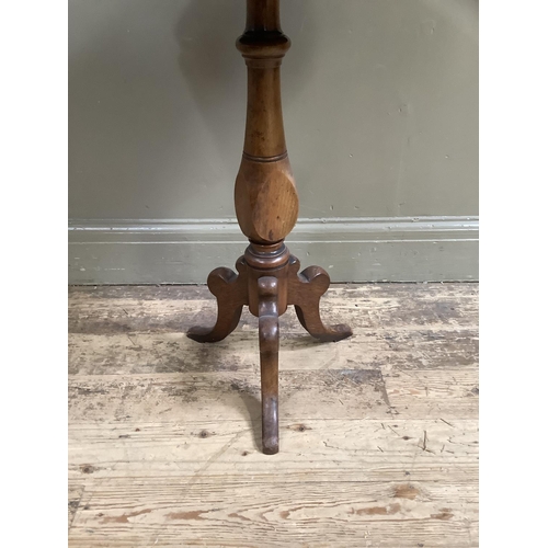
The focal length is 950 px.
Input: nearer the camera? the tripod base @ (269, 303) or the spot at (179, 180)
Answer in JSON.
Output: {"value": "tripod base @ (269, 303)"}
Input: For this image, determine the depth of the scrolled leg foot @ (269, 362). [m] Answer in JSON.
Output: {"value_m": 1.42}
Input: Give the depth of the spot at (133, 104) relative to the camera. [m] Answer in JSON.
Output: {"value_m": 1.67}
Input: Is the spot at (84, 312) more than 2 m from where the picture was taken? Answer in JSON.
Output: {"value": false}
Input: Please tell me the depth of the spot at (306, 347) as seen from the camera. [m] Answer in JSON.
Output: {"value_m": 1.60}
